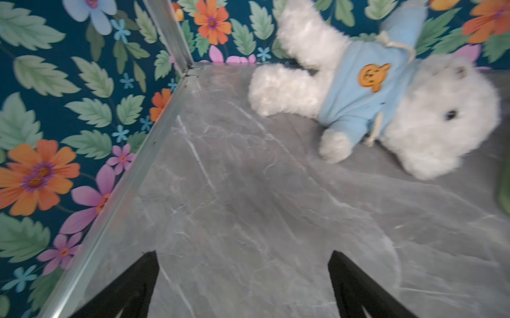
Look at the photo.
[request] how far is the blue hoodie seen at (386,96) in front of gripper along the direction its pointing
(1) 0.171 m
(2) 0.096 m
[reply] (1)
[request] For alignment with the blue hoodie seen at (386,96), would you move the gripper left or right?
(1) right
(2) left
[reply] (1)
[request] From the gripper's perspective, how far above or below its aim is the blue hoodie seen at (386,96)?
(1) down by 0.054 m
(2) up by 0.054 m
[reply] (2)
